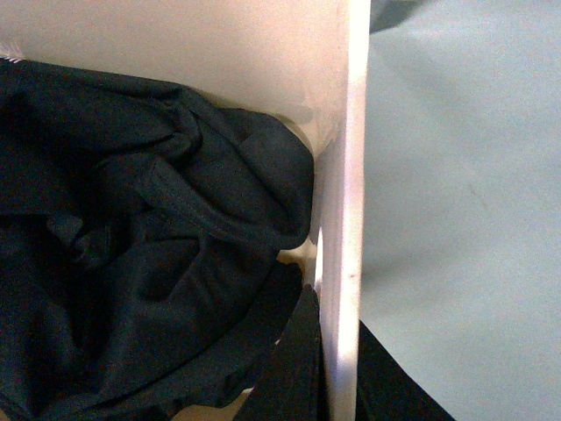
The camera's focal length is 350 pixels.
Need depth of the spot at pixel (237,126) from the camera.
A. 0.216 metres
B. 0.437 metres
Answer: A
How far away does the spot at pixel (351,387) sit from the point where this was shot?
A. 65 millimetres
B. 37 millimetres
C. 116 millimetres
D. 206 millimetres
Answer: A
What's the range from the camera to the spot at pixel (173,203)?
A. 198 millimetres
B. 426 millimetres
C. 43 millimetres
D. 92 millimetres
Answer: A
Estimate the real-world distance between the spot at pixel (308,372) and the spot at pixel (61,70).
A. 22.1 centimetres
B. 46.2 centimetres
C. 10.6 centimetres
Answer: A
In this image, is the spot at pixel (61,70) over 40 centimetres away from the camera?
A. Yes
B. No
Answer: B
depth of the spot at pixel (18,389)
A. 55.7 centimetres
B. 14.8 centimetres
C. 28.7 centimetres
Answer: B
